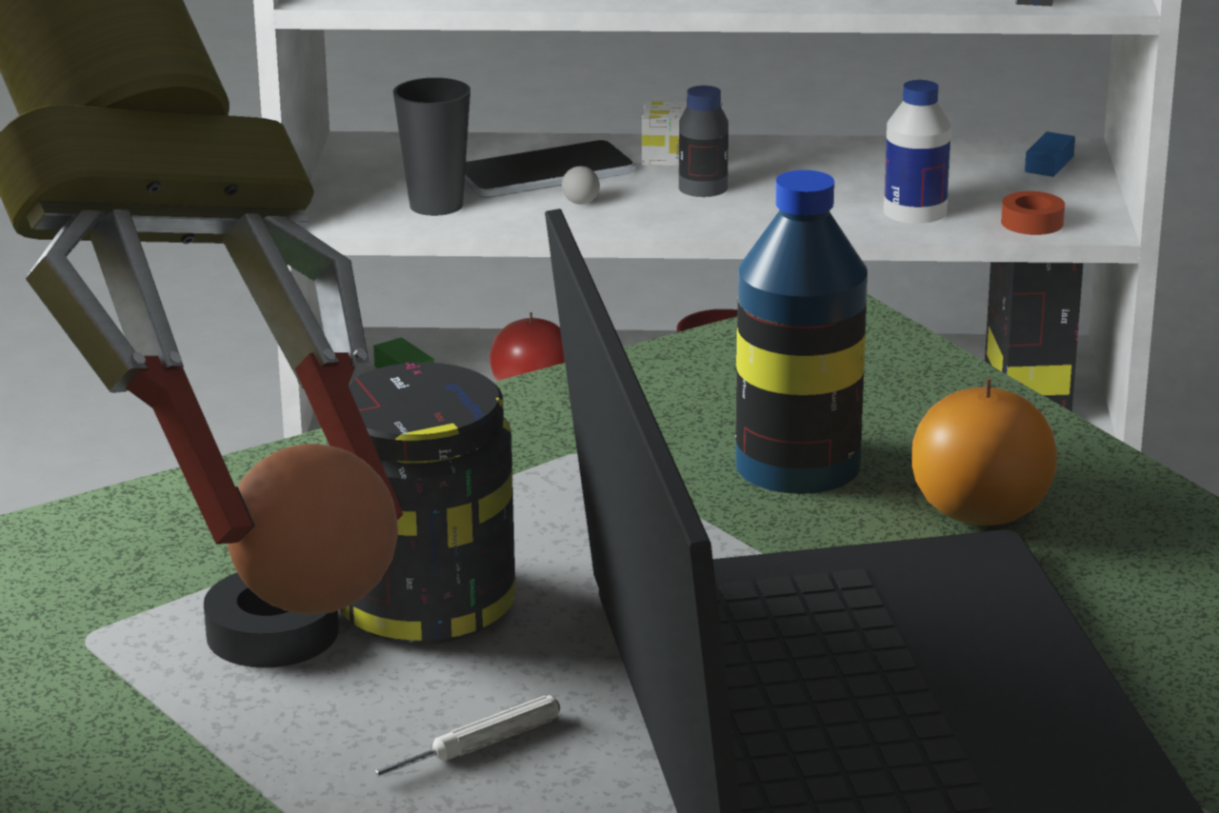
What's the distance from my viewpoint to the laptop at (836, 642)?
127 cm
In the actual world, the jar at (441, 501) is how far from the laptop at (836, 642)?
20 cm
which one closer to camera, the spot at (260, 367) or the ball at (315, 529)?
The ball at (315, 529)
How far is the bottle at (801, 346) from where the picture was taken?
139 cm
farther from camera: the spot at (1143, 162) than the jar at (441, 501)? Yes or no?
Yes
